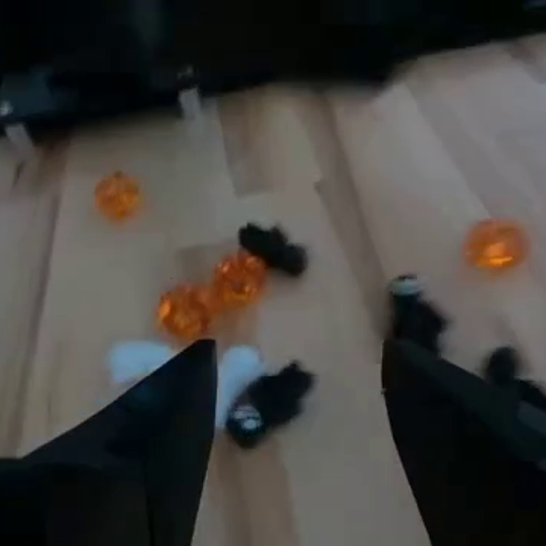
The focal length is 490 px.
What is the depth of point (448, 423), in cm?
7.7
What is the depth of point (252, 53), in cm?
29.8
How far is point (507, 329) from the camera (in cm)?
18.1
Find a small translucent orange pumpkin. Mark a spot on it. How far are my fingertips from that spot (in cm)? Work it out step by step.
Where the fingertips would meet: pixel (299, 358), depth ≈ 10.9 cm
Small translucent orange pumpkin: pixel (117, 190), depth ≈ 24.6 cm
Forward = object depth − fingertip depth = 24.6 − 10.9 = 13.7 cm
Right of the fingertips ≈ -7.8 cm
Down from the fingertips ≈ -6.1 cm
Distance = √(forward² + right² + down²) = √(13.7² + (-7.8)² + (-6.1)²) = 16.9 cm
